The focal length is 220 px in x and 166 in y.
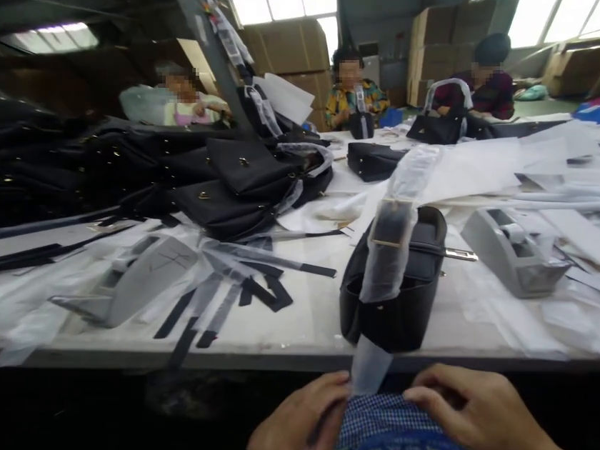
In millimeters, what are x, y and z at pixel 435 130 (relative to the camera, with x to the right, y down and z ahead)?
(635, -598, 966)

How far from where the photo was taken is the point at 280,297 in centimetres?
42.7

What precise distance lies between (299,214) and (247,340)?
1.297 ft

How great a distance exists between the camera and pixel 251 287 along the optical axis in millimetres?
465

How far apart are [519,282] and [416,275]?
224mm

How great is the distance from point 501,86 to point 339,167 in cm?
130.6

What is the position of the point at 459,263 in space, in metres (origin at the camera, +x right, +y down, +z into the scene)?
(0.313, 0.101, 0.375)

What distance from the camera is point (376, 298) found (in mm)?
191

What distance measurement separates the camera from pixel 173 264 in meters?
0.54

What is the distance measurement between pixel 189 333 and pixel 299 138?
106.1 centimetres

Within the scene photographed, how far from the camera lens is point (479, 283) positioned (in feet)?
1.07

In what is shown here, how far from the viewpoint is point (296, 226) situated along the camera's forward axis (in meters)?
0.61

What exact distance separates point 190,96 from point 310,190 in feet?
4.85

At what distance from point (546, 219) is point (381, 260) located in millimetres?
557

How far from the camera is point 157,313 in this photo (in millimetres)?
475

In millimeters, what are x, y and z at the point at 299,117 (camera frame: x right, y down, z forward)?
(5, -481, 796)

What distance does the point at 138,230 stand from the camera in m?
0.75

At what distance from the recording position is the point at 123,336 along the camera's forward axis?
0.45 meters
